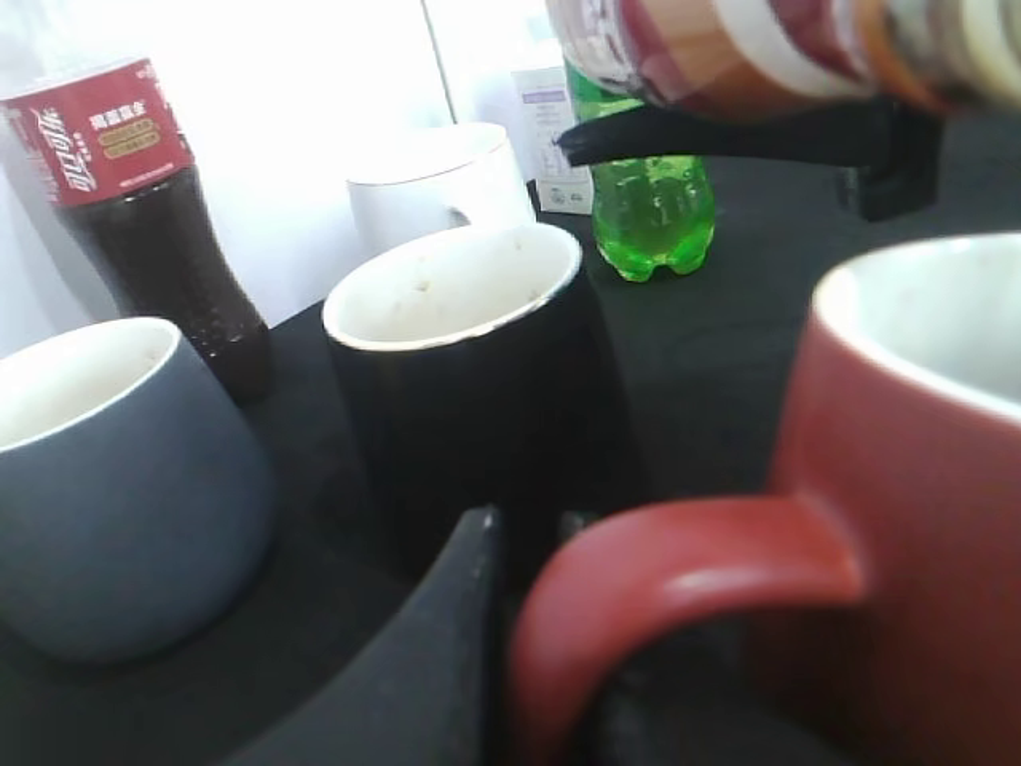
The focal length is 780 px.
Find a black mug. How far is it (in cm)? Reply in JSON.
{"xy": [476, 367], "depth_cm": 19.9}
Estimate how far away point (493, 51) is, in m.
0.52
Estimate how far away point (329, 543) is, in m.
0.26
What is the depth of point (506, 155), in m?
0.35
